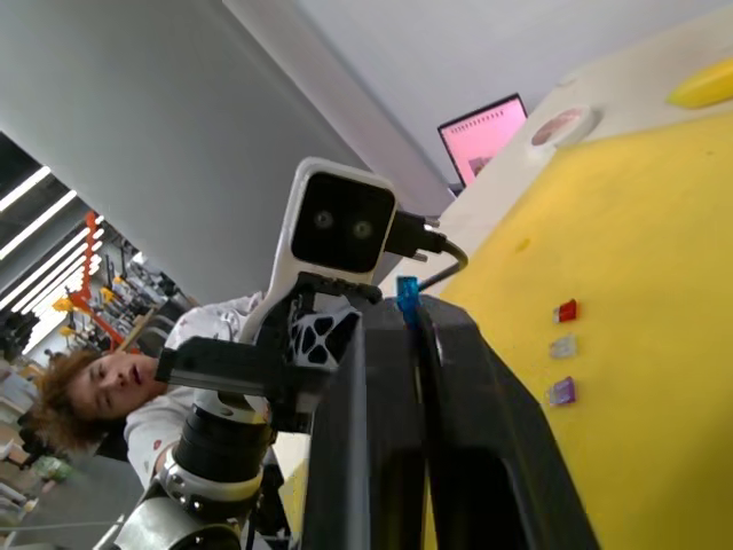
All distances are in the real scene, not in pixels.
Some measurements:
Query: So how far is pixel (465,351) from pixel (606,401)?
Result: 0.237 meters
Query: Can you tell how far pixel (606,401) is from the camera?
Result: 0.263 meters
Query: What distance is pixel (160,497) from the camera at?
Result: 0.278 meters
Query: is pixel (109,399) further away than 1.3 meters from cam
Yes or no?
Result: no
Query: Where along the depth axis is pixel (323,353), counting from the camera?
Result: 0.170 meters
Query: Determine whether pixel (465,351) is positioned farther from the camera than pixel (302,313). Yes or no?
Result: no
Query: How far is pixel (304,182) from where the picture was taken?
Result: 0.196 meters
